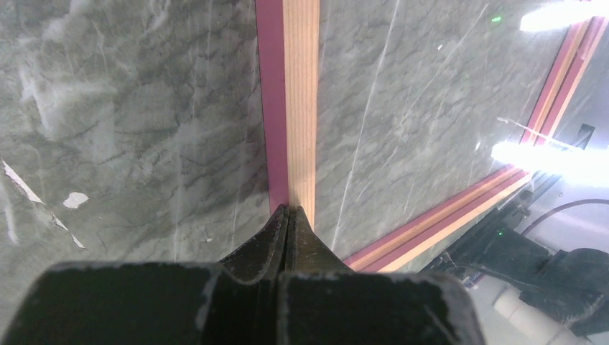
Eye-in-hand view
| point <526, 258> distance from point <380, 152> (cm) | 30.0 |
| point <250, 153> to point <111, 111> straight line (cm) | 5.8 |
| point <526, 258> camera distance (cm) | 37.0 |
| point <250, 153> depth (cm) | 14.4 |
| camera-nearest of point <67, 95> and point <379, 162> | point <67, 95> |
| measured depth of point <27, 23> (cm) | 8.3 |
